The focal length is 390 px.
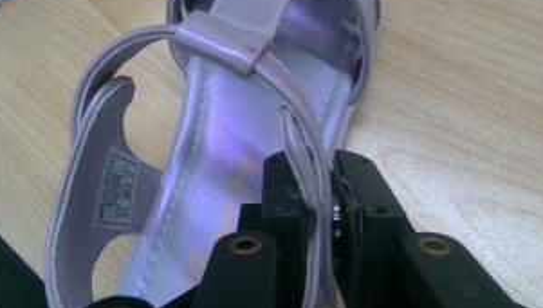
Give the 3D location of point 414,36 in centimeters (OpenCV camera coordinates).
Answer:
(5.4, -4.4, 14.7)

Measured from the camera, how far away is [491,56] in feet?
0.457

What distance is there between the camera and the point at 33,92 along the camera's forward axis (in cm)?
16.9

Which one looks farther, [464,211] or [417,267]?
[464,211]

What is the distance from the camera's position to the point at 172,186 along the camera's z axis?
10.3cm

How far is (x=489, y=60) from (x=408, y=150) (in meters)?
0.046

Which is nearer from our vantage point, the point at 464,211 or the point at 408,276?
the point at 408,276

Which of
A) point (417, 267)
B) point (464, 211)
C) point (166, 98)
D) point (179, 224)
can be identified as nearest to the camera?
point (417, 267)

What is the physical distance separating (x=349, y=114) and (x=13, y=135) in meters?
0.138

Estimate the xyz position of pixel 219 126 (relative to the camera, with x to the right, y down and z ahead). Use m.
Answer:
(-0.014, -0.007, 0.108)

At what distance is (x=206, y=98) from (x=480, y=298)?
0.087 meters

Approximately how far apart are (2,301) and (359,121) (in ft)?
0.717

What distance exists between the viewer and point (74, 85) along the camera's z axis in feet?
0.547

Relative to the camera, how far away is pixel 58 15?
7.14 inches

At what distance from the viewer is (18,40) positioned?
180 millimetres

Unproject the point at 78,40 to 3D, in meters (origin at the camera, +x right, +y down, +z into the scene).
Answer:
(-0.085, -0.050, 0.174)

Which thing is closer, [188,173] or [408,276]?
[408,276]

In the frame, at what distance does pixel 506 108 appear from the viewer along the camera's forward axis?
0.132 metres

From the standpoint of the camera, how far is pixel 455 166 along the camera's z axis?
12.9 centimetres

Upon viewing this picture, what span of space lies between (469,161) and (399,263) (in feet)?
0.251

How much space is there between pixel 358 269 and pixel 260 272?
0.021m

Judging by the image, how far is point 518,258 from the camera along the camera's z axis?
11.7cm

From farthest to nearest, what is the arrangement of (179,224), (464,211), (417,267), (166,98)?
1. (166,98)
2. (464,211)
3. (179,224)
4. (417,267)
